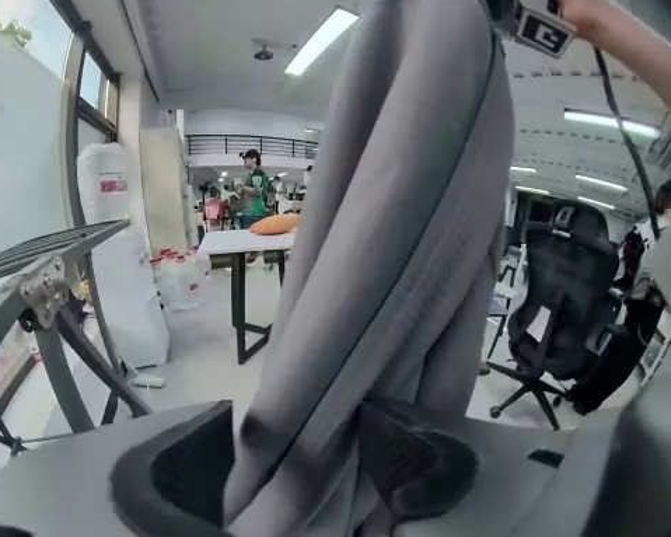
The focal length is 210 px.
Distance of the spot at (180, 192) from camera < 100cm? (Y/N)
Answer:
N
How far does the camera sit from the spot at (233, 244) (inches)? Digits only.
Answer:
37.2
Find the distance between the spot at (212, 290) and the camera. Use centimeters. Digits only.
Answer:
213.7
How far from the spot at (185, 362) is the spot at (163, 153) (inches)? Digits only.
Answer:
85.4
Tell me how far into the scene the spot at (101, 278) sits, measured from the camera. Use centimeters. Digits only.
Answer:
69.4
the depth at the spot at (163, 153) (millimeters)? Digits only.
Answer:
1705
